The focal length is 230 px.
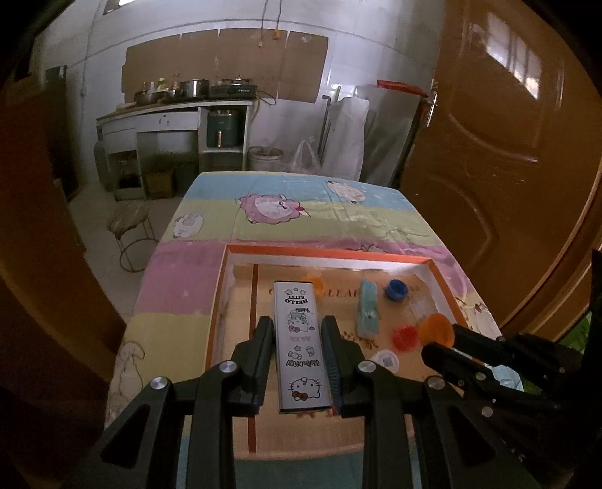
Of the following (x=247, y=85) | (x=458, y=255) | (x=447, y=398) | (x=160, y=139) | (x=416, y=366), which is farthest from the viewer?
(x=160, y=139)

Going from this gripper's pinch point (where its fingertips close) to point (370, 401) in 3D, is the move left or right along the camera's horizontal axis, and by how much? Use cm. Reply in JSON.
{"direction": "right", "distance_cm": 2.5}

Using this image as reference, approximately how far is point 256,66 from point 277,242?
6.136ft

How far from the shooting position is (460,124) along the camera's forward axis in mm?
588

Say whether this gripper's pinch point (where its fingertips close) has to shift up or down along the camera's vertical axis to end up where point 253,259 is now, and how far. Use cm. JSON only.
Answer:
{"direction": "up", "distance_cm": 3.9}

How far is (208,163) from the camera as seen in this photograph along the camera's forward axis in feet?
4.889

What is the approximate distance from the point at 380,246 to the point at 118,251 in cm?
143.9

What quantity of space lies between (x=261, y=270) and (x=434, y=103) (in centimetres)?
103.2

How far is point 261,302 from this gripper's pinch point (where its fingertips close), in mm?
131

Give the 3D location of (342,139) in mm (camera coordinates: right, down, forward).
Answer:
(267, -747, 1241)

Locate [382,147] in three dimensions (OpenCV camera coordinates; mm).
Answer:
(561, -777, 1347)

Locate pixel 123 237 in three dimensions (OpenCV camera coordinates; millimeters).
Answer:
(-1134, -168, 1178)

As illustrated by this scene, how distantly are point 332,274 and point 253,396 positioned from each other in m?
0.244

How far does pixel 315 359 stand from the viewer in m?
0.110

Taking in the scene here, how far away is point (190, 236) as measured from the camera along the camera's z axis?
32.2 cm

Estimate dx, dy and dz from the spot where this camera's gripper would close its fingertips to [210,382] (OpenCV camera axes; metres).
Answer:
(-0.031, 0.007, -0.062)

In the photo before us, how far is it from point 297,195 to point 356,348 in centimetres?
40.8

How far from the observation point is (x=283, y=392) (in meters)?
0.098

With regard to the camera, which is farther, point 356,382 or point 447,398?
point 356,382

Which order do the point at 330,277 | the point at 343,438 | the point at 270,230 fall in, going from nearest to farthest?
the point at 343,438, the point at 330,277, the point at 270,230

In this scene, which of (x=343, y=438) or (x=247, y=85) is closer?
(x=343, y=438)

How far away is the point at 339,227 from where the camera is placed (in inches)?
15.51

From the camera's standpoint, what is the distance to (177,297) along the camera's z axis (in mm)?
240

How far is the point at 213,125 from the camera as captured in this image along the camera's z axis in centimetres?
132.4

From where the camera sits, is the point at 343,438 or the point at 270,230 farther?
the point at 270,230

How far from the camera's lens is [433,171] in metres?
0.798

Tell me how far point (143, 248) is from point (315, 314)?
1392 millimetres
